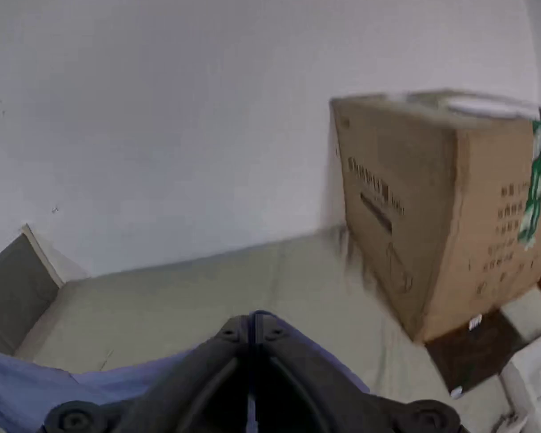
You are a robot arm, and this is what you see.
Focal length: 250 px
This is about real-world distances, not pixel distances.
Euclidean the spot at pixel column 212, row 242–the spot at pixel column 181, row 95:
0.593 metres
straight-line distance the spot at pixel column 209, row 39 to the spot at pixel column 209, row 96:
0.203 metres
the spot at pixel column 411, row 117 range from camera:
0.398 metres
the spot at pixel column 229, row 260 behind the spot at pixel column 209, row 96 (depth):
0.208 metres
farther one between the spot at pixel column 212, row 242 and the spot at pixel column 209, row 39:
The spot at pixel column 212, row 242
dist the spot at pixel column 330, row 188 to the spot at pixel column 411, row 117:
0.590 metres
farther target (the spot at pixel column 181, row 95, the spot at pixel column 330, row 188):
The spot at pixel column 330, row 188
